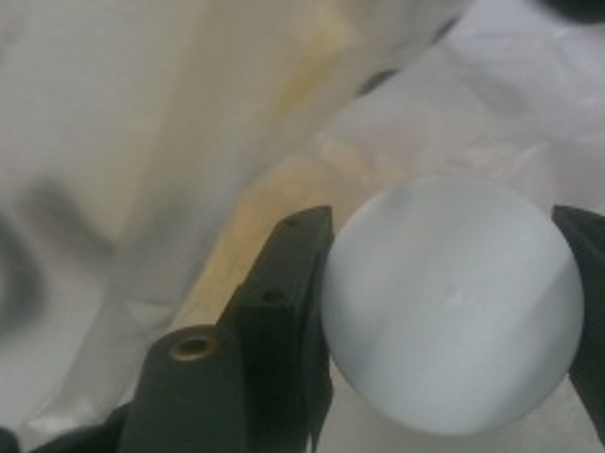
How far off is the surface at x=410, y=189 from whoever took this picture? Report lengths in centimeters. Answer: Approximately 8.1 centimeters
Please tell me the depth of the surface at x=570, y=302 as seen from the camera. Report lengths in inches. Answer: Approximately 2.8 inches
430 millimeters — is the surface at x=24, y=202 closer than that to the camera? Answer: Yep
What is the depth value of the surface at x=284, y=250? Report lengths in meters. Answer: Approximately 0.084 meters
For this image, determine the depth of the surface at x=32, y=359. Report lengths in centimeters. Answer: Approximately 18.4 centimeters
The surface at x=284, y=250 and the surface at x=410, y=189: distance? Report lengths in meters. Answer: Approximately 0.021 meters
